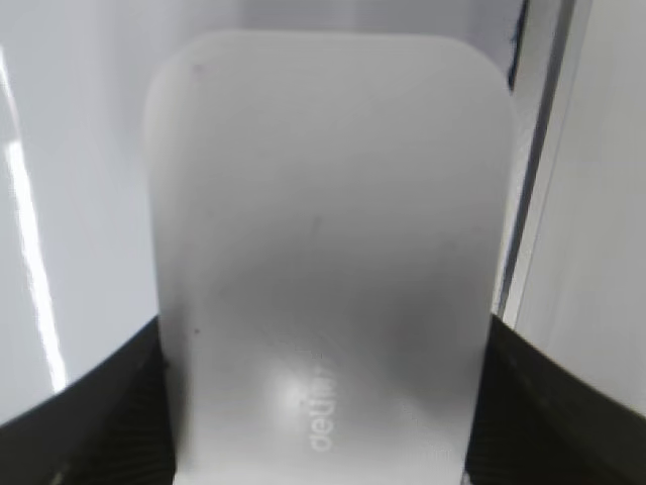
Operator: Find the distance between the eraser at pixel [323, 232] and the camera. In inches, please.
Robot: 3.2 in
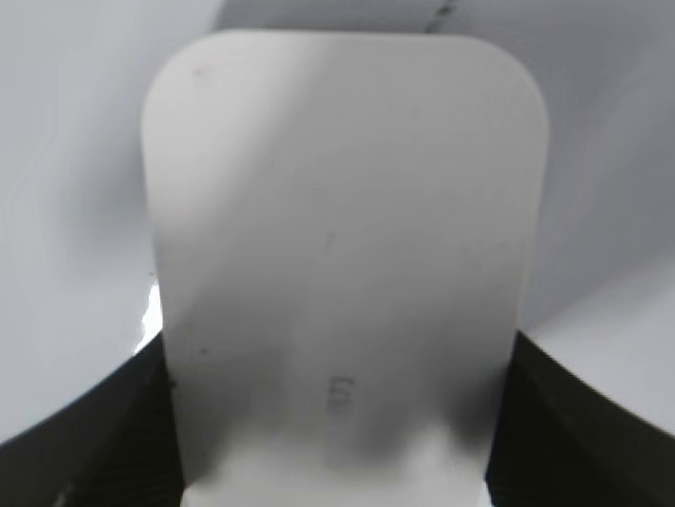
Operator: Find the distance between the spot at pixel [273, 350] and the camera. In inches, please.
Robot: 3.4 in
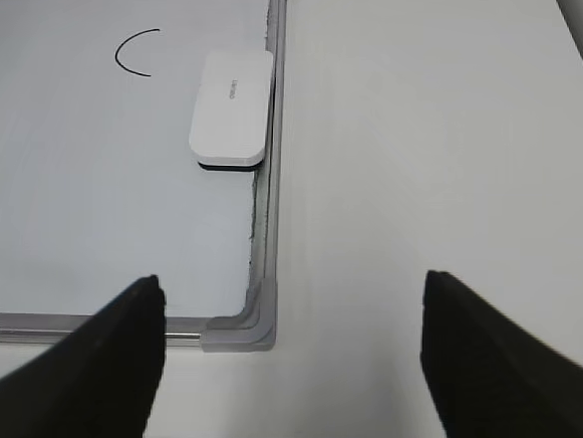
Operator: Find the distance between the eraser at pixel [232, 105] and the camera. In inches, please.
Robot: 15.6 in
